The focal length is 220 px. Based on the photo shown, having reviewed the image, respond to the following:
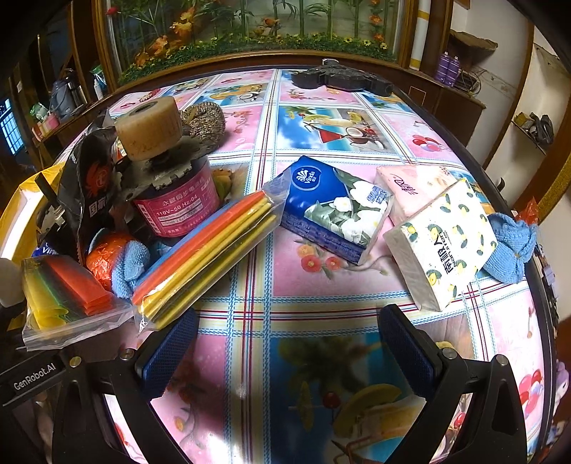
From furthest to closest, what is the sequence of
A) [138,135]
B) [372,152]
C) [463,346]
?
[372,152] > [463,346] > [138,135]

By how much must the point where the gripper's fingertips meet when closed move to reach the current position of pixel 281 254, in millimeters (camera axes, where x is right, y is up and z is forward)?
(-5, 30, 5)

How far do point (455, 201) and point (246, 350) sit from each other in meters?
0.142

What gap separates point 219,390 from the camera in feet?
0.293

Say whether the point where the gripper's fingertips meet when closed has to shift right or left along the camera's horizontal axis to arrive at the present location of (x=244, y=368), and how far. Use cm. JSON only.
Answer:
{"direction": "left", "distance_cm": 2.3}

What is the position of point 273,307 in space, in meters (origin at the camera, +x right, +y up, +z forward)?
(-0.008, -0.034, 0.116)

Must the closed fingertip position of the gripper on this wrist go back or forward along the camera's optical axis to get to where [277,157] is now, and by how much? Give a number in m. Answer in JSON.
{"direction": "forward", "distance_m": 0.061}

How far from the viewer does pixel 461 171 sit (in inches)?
7.26

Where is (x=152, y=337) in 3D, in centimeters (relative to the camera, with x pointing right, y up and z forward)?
(-5.7, -3.9, 7.4)

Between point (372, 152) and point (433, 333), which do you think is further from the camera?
point (372, 152)

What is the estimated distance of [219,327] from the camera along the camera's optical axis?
0.109 metres

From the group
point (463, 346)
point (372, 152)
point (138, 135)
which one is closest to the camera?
point (138, 135)

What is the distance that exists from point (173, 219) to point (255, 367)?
0.303 ft

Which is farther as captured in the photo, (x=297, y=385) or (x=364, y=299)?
(x=364, y=299)

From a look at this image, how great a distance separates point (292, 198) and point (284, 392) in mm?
105

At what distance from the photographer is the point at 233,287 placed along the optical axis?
12.2 cm

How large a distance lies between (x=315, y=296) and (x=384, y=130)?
9.06 inches

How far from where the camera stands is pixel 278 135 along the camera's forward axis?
0.702ft

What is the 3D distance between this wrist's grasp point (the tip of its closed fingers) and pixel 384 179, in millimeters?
109

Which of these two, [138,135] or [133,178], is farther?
[133,178]

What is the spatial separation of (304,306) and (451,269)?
0.272ft

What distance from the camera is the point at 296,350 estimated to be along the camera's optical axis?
0.103 m

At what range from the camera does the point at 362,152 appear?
19.8 cm

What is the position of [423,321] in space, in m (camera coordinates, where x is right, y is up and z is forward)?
(0.080, -0.045, 0.107)

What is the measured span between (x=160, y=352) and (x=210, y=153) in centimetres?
18.9

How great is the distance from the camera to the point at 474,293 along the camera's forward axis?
0.366 feet

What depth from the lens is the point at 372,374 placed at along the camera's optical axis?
93 millimetres
